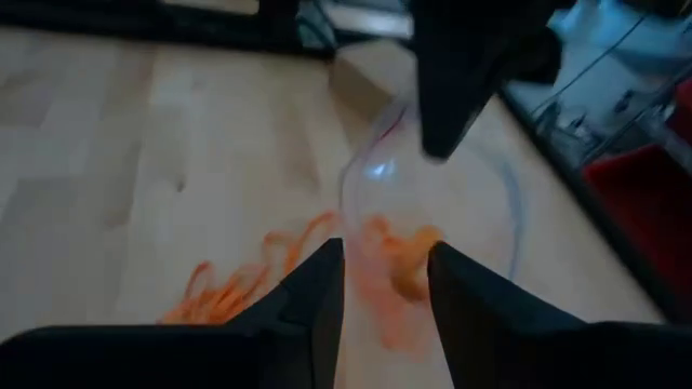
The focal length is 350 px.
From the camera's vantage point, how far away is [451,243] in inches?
14.41

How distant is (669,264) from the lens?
1.01 meters

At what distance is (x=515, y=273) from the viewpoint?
1.192ft

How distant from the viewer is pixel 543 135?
0.52 m

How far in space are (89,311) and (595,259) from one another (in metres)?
0.50

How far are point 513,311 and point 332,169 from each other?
1.098ft

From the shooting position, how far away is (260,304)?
6.7cm

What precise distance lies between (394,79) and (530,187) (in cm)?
22.8

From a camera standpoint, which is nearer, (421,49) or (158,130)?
(421,49)

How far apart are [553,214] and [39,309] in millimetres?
510

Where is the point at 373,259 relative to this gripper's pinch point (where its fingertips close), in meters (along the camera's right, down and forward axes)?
(0.012, 0.041, 0.219)

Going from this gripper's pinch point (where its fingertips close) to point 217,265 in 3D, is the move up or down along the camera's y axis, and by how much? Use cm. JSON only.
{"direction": "down", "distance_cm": 3.8}

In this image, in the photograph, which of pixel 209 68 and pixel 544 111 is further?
pixel 544 111

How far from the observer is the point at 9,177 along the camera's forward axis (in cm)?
28.7

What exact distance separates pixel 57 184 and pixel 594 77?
10.918ft

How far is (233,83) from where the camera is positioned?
1.433ft

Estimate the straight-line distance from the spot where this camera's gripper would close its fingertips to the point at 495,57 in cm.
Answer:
10.6

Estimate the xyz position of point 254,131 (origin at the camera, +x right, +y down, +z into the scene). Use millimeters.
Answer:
(-107, -72, 394)

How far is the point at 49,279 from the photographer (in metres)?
0.25

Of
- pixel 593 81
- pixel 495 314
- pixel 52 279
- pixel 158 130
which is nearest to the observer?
pixel 495 314

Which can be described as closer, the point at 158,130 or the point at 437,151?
the point at 437,151

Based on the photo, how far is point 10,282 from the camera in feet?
0.79

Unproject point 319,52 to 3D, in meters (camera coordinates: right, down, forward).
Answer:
(-0.044, -0.209, 0.512)

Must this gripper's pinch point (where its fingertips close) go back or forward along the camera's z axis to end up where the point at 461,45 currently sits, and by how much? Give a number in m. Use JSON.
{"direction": "forward", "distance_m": 0.049}

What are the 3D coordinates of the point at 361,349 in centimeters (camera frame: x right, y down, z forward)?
(0.9, 12.0, 27.4)

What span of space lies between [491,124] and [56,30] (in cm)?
58.6

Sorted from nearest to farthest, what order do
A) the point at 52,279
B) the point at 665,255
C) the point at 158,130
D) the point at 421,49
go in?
the point at 421,49, the point at 52,279, the point at 158,130, the point at 665,255
